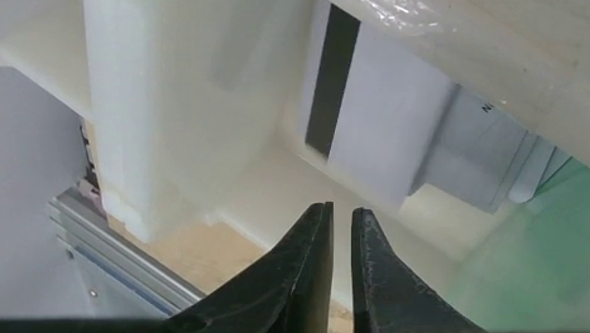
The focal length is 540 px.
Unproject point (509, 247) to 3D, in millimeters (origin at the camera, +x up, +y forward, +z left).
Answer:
(-28, 183, -75)

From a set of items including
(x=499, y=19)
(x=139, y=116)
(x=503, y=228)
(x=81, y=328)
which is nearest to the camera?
(x=81, y=328)

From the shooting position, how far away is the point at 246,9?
0.142 metres

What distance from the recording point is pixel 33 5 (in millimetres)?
251

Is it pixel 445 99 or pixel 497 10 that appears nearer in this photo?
pixel 497 10

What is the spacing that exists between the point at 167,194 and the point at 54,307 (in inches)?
18.46

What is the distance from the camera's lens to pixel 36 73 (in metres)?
0.245

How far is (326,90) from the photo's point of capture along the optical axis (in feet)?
0.632

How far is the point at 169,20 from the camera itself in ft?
0.385

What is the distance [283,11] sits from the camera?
16.3 cm

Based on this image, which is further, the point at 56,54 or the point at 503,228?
the point at 56,54

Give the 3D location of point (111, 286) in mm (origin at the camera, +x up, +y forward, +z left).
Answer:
(-109, 531, 164)

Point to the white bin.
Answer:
[585,72]

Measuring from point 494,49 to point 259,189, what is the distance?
16.8 cm

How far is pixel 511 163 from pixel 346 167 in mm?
65

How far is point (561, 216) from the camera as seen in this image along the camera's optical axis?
0.495 ft

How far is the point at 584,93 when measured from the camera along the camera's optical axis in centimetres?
6.8
